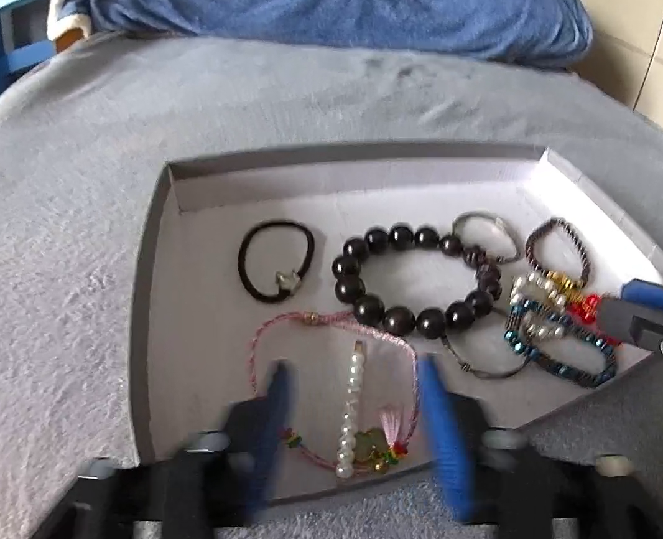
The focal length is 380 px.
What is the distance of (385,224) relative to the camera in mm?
230

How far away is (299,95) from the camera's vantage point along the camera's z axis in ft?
1.33

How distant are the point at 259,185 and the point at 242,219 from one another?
0.03 m

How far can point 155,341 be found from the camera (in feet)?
0.44

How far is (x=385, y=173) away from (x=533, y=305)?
131 mm

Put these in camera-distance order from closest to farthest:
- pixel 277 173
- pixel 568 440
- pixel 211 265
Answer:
pixel 568 440 < pixel 211 265 < pixel 277 173

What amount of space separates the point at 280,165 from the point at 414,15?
756 millimetres

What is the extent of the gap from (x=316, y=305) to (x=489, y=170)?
0.18 meters

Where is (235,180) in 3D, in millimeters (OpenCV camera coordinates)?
(-59, -54, 225)

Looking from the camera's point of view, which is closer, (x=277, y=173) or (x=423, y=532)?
(x=423, y=532)

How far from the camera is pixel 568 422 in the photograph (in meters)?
0.14

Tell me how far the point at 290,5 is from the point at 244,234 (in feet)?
2.42

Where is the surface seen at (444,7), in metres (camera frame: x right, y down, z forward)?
(0.261, -0.635, 0.740)

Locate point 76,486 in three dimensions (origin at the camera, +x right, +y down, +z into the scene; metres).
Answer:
(-0.056, 0.046, 0.059)

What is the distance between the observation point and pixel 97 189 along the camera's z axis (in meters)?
0.25

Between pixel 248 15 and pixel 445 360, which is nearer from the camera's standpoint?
pixel 445 360

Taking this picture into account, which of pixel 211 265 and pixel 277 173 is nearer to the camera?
pixel 211 265

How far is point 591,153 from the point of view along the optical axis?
39.8 centimetres

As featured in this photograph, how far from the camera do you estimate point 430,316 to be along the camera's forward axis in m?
0.16

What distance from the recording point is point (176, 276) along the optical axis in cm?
18.3

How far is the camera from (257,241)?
0.21m

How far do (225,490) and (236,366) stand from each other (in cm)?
8.9

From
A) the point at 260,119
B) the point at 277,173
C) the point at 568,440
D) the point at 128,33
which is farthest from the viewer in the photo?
the point at 128,33
